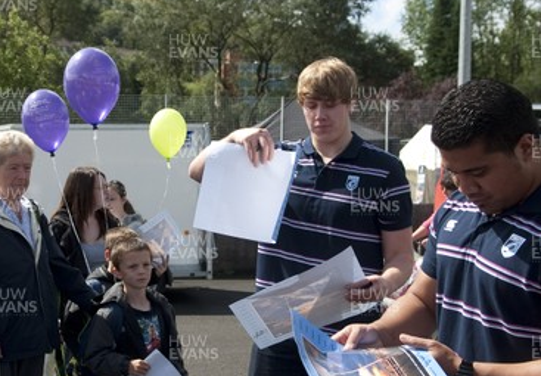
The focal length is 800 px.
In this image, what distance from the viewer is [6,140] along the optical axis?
4.20 m

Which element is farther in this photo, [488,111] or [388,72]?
[388,72]

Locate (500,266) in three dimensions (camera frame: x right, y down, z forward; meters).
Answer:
(0.59, 0.20, 2.09)

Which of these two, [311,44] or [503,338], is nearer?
[503,338]

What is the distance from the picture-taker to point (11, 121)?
81.6 ft

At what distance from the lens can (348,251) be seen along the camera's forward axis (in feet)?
9.92

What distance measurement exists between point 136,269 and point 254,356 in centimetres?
115

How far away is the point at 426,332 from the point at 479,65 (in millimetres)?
47641

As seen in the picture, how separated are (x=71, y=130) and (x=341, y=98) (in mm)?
9135

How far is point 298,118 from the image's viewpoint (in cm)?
2080

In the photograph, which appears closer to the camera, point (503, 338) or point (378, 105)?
point (503, 338)

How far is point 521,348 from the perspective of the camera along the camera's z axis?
2.07 meters

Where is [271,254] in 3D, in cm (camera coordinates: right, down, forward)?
(1, 28, 341)

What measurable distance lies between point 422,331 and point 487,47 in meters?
47.9

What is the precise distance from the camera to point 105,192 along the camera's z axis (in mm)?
5827

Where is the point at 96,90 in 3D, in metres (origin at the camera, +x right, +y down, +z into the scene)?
(-1.30, -0.73, 5.92)

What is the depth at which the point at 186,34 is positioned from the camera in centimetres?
5252

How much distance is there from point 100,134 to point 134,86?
4631 cm

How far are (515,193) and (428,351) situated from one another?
46 cm

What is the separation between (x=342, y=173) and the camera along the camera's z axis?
3.32 metres

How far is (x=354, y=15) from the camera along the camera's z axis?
5735cm

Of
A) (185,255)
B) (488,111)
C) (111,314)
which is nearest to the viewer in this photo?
(488,111)

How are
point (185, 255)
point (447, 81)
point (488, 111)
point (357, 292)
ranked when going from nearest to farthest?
point (488, 111)
point (357, 292)
point (185, 255)
point (447, 81)
